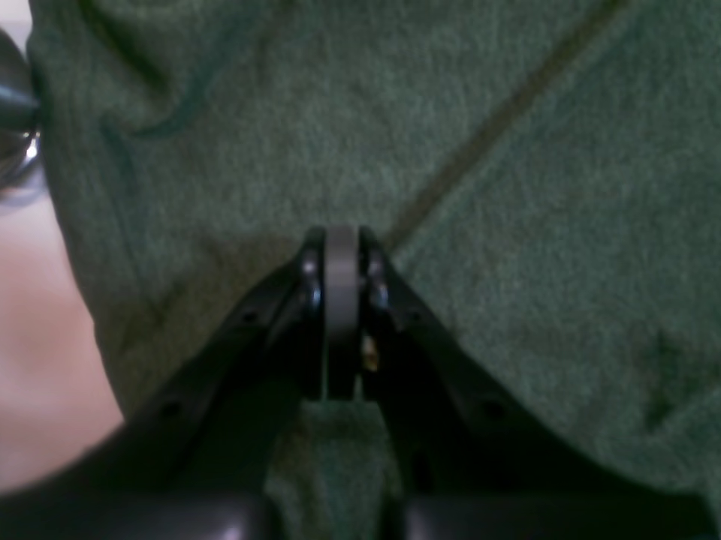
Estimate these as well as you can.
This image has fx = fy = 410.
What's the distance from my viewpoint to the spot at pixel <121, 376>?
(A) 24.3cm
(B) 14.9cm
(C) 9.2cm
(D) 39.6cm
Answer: B
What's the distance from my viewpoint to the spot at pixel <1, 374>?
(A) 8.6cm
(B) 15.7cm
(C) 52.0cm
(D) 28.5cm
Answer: B
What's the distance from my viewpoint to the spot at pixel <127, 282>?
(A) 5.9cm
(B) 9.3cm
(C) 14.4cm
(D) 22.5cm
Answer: C
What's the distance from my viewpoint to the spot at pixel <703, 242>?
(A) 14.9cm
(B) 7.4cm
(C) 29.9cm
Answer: A
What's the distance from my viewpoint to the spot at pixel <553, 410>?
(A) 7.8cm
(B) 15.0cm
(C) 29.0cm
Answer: B
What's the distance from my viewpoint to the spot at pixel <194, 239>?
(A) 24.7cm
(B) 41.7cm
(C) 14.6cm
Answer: C
